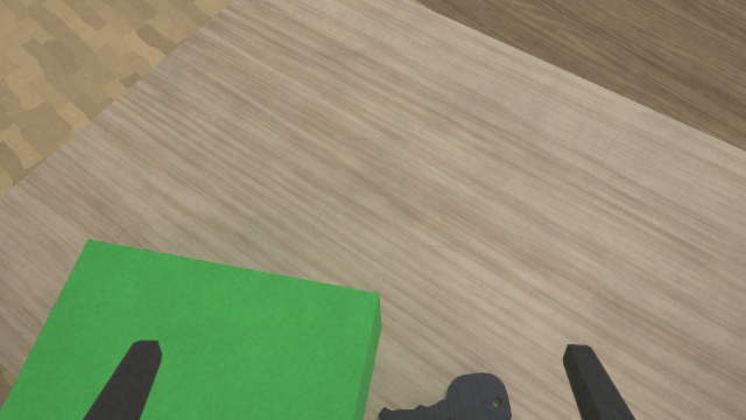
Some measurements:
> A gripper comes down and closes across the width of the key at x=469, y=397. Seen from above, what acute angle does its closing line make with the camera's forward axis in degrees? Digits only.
6
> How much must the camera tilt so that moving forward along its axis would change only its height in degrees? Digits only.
29
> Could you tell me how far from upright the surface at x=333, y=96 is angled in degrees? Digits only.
90
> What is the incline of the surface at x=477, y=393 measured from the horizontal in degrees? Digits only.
0
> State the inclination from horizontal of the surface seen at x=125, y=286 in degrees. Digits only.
0
